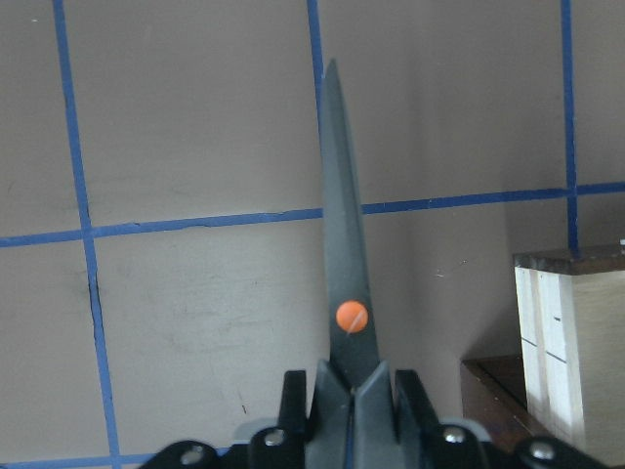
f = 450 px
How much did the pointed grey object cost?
The photo can't show that.
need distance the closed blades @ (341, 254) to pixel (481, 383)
Approx. 32.5 cm
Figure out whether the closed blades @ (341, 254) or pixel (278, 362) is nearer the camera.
The closed blades @ (341, 254)
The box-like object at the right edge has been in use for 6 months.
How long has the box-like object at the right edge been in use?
6 months
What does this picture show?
A gripper is at the end of a pointed grey blade with an orange dot, above a pale surface marked with a grid of blue lines, with a box-like object at the right edge.
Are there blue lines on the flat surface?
Yes, there are.
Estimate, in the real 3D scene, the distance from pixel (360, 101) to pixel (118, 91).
Approx. 23.6 cm
